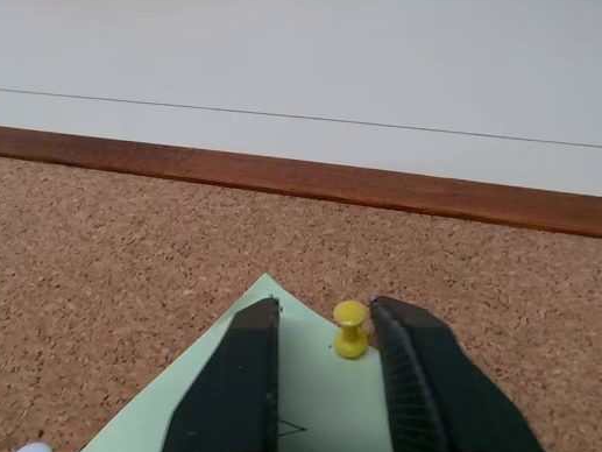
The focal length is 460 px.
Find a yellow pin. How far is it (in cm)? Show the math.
Location: (352, 327)
Edge pixels: (350, 299), (352, 359)
Apparent size = sqrt((352 - 350)^2 + (359 - 299)^2) = 60 px
Real size: about 1.4 cm
Depth = focal length * real size / apparent size = 460 * 1.4 / 60 = 10.7 cm
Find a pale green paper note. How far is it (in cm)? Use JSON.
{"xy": [320, 429], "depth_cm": 9.2}
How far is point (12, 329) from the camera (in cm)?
11.4
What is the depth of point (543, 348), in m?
0.104
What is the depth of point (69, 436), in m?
0.094
